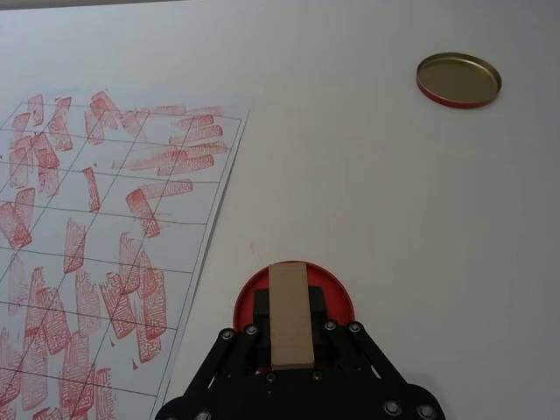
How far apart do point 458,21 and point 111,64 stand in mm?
328

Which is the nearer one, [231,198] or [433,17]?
[231,198]

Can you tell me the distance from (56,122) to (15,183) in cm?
6.1

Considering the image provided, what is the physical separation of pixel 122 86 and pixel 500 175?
0.307 m

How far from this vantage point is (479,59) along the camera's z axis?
28.8 centimetres

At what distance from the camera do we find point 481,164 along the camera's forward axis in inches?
9.62

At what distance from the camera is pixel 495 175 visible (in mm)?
239

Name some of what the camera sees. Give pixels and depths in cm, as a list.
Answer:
- stamp (290, 326): 15.1 cm
- white table (376, 175): 24.2 cm
- brass-coloured round disc (459, 79): 28.3 cm

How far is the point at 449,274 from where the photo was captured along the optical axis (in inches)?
7.97

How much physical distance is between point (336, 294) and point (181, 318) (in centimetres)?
8.8

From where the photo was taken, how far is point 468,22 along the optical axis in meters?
0.325

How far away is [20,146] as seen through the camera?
266 millimetres

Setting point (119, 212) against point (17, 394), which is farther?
point (119, 212)

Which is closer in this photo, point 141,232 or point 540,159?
point 141,232

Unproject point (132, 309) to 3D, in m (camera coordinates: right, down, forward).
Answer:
(-0.083, 0.057, 0.197)

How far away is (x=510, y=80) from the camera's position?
285 millimetres

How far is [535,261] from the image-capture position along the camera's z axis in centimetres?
20.5

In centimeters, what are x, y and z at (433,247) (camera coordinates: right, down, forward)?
(9.7, 2.3, 21.2)
